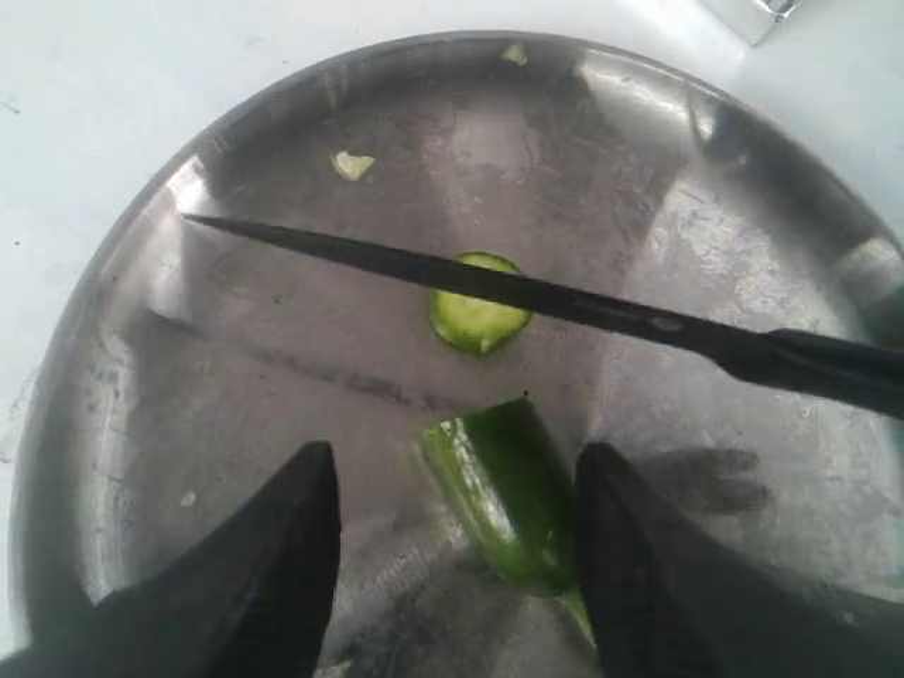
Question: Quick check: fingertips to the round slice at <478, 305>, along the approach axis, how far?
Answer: About 7.1 cm.

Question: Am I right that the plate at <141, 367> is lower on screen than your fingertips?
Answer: No.

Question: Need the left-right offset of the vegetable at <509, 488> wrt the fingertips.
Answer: Just about 1.1 cm to the right.

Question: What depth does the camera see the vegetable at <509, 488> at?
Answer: Approximately 15.2 cm.

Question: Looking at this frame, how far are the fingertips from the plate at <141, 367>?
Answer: Around 9.1 cm to the plate at <141, 367>.

